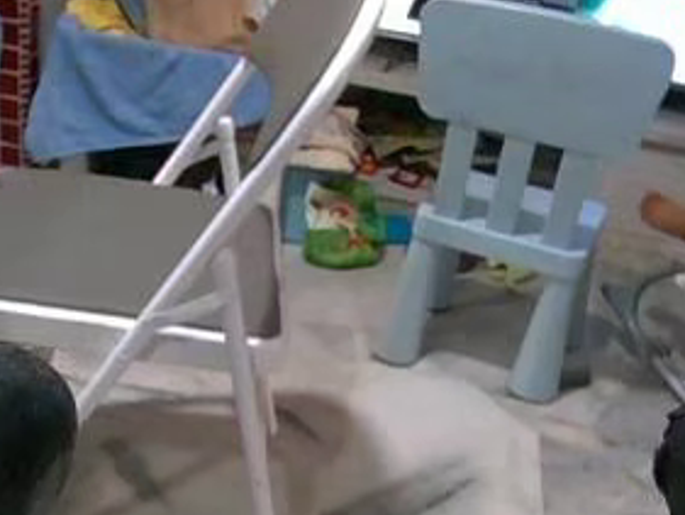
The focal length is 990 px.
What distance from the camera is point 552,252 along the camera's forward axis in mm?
1566

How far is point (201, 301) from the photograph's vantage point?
2.985ft

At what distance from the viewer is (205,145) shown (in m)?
1.271

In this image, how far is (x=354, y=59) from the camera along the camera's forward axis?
33.12 inches

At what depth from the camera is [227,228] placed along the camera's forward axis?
878 mm

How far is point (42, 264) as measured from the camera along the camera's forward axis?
99.0 cm

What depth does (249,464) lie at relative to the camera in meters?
1.011

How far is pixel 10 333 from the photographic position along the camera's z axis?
0.916 meters

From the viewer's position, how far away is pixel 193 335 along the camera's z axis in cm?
93.4
